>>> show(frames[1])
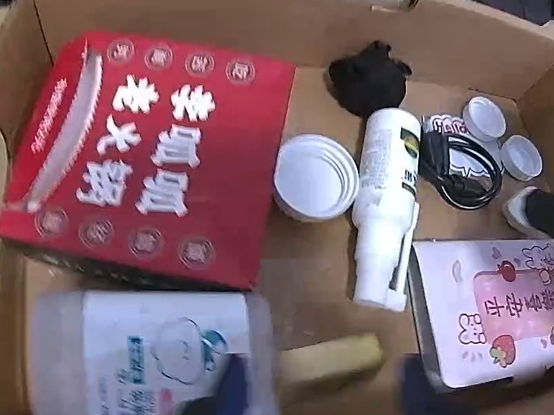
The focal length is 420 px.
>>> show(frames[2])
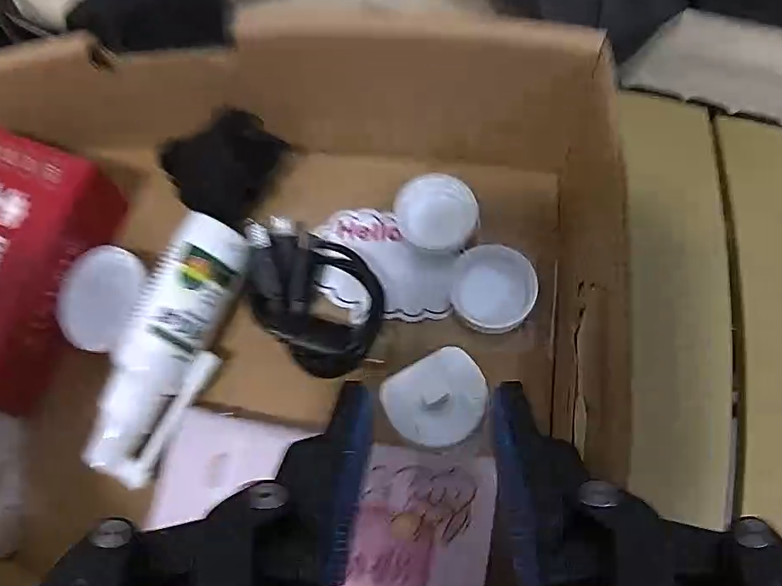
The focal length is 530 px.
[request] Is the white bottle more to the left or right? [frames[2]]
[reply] left
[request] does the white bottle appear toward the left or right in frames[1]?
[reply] right
